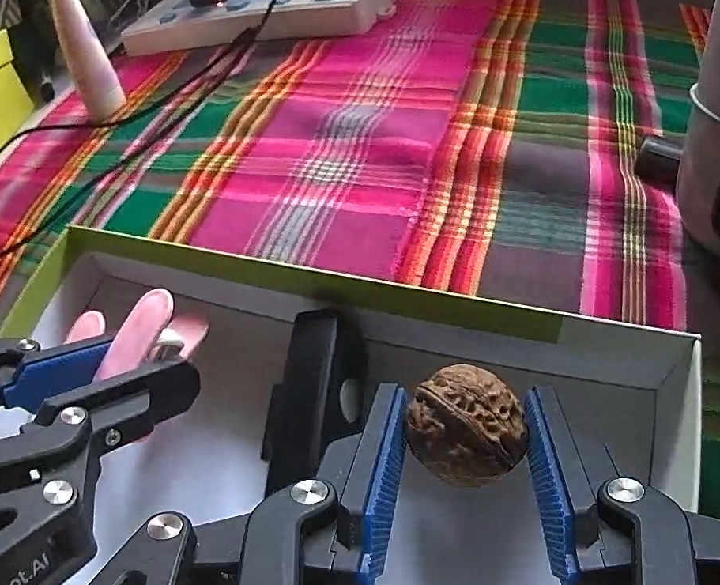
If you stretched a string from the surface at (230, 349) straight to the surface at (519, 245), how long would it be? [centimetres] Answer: Roughly 11.4 centimetres.
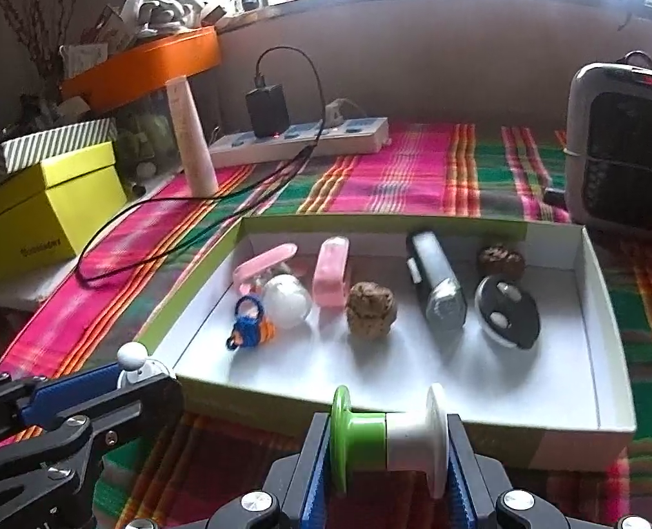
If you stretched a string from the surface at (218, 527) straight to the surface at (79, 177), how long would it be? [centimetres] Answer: Roughly 50.9 centimetres.
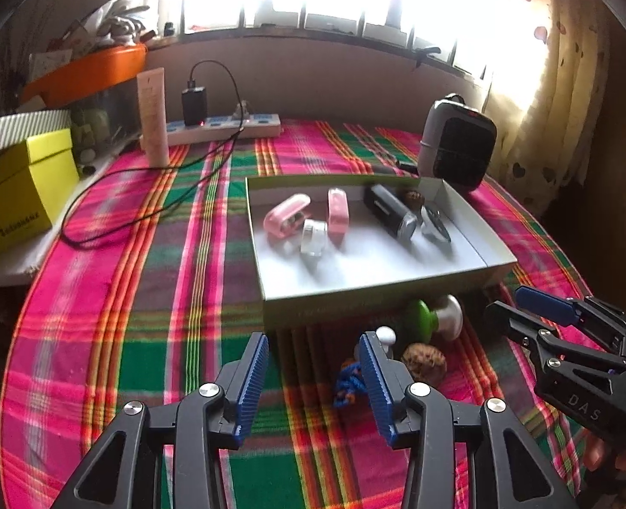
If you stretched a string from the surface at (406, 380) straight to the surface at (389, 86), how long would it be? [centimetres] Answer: Roughly 68.7 centimetres.
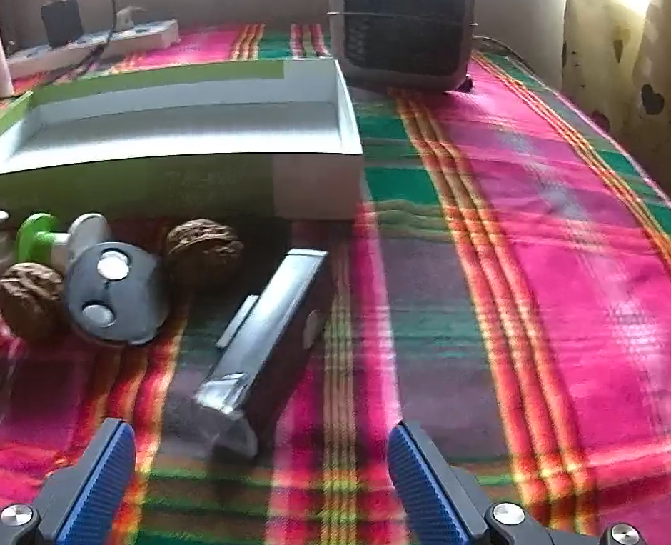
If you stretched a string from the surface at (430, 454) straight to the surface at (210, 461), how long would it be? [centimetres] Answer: Roughly 6.5 centimetres.
